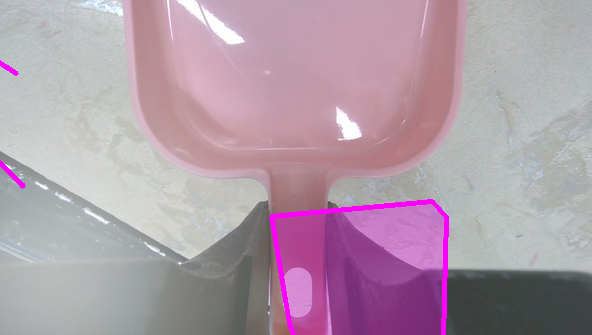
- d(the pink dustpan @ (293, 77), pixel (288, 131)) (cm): 2.6
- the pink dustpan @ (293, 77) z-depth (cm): 14.5
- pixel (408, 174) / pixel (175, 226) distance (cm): 16.9
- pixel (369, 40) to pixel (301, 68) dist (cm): 3.5
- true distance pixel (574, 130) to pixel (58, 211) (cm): 34.6
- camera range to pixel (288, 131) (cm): 14.8
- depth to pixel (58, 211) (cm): 20.4
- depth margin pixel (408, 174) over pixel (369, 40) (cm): 6.1
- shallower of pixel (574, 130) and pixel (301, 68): pixel (301, 68)
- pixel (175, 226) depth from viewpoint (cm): 21.9
